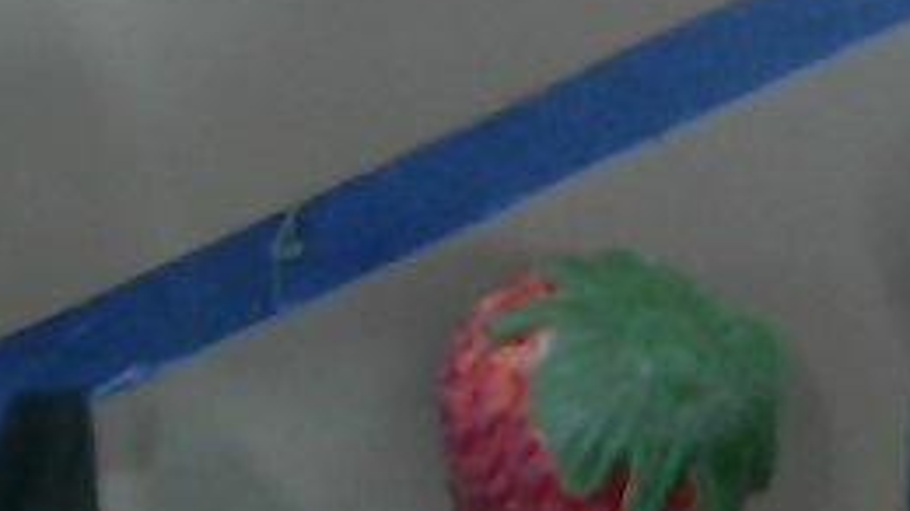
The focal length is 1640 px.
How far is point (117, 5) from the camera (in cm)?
15.3
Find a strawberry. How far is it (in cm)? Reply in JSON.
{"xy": [607, 393], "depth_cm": 14.0}
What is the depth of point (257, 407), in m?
0.164
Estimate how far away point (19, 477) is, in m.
0.131
